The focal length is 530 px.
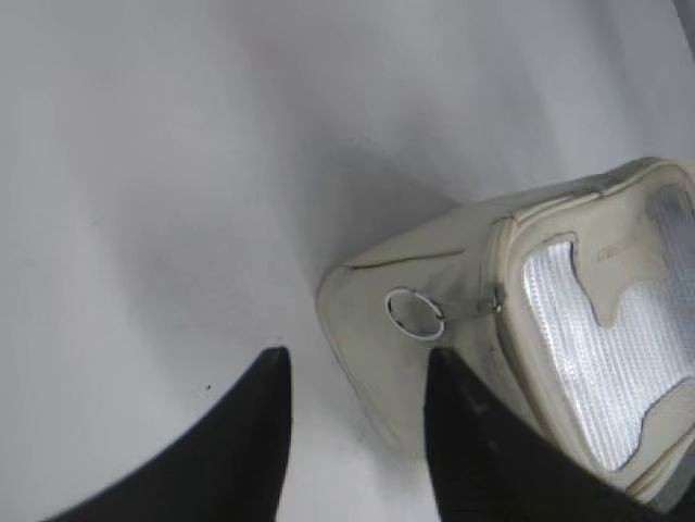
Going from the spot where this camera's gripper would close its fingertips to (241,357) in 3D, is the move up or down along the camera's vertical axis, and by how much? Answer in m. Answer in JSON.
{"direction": "down", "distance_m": 0.027}

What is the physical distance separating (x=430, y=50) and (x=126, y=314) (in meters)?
0.30

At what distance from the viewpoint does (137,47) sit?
0.29m

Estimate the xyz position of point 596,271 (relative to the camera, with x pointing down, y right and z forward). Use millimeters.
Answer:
(13, 117, 254)

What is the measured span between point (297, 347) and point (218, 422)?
0.758 feet

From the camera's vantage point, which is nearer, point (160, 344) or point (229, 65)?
point (160, 344)

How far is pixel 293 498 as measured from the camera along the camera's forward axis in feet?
0.97

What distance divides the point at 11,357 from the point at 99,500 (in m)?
0.21

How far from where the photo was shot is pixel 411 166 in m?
0.39

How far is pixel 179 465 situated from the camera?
0.241ft

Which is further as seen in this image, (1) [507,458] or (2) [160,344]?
(2) [160,344]

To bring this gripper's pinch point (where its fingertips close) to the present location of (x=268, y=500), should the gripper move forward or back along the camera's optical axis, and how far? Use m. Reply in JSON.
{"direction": "back", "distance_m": 0.024}

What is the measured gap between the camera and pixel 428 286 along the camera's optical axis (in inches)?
9.55

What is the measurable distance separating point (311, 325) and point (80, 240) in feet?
0.44

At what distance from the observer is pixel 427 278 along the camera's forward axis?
0.24 meters

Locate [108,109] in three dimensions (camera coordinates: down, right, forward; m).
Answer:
(-0.069, -0.124, 0.278)

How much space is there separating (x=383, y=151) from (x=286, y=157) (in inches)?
3.15

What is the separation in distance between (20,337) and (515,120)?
40.0 cm

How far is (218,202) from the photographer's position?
0.30 metres

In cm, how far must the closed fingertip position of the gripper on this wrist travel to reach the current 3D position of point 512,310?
11.2

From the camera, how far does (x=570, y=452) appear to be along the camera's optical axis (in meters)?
0.22

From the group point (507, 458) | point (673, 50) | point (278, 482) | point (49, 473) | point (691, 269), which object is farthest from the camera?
point (673, 50)

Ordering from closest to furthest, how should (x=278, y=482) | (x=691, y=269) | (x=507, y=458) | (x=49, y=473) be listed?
(x=507, y=458), (x=278, y=482), (x=49, y=473), (x=691, y=269)

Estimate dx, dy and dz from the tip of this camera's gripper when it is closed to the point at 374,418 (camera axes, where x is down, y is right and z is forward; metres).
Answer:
(0.072, 0.014, 0.208)

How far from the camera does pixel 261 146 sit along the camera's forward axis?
324 mm

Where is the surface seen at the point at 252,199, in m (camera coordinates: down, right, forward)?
(-0.026, -0.056, 0.315)

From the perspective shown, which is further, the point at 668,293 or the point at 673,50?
the point at 673,50
